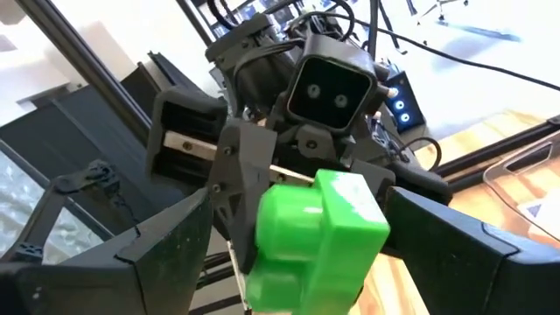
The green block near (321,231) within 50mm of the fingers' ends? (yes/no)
yes
